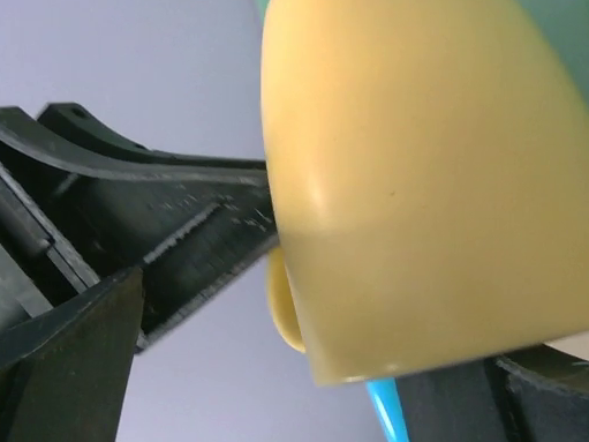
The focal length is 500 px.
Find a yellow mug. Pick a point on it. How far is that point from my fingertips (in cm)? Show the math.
Where the fingertips would meet: pixel (257, 307), depth ≈ 14.8 cm
Yellow mug: pixel (467, 237), depth ≈ 8.9 cm
Forward = object depth - fingertip depth = 8.9 - 14.8 = -5.9 cm
Right of the fingertips ≈ 3.8 cm
Down from the fingertips ≈ -2.3 cm
Distance = sqrt(forward^2 + right^2 + down^2) = sqrt((-5.9)^2 + 3.8^2 + (-2.3)^2) = 7.4 cm
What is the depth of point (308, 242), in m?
0.108
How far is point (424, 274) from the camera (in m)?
0.091
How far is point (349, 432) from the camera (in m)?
0.549
